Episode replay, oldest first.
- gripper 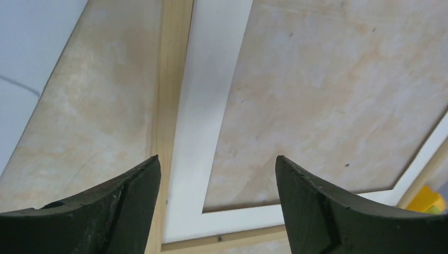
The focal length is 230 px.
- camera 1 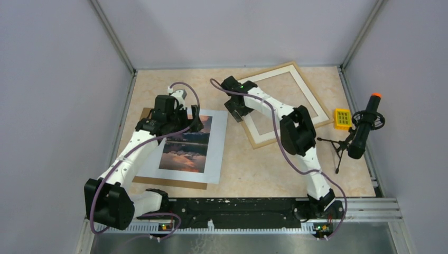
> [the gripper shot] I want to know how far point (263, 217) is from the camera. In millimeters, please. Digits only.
271
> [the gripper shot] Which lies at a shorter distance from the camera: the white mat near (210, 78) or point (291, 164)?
point (291, 164)
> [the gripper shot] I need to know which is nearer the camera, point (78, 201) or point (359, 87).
point (78, 201)
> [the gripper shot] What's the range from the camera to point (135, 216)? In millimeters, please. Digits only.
104
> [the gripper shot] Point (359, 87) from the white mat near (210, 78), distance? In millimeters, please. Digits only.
153
